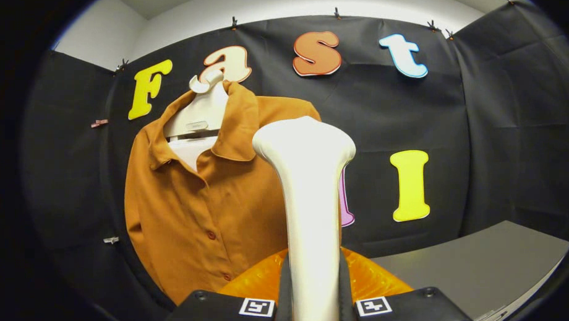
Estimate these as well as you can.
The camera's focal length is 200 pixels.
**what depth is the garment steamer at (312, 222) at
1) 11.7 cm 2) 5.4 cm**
1)

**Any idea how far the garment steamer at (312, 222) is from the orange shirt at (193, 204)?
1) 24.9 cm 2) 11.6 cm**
1)

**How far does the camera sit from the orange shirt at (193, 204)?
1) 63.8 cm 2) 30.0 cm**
2)

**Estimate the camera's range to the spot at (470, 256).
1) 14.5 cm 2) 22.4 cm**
2)

